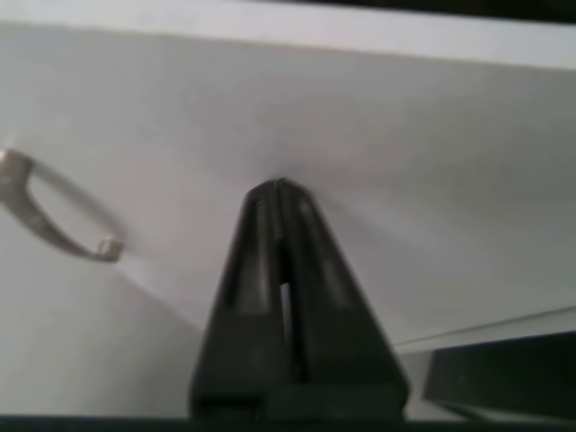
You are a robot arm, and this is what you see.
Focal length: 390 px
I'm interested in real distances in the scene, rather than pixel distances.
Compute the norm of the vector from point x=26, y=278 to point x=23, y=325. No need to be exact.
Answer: 100 millimeters
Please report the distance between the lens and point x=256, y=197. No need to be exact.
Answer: 150 millimeters
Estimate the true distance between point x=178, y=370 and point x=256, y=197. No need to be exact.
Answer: 706 millimeters
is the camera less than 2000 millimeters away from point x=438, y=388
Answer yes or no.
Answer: yes
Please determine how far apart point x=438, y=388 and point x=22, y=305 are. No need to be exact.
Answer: 865 millimeters
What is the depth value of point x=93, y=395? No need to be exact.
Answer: 717 millimeters
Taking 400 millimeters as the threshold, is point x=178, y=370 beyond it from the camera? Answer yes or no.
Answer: yes
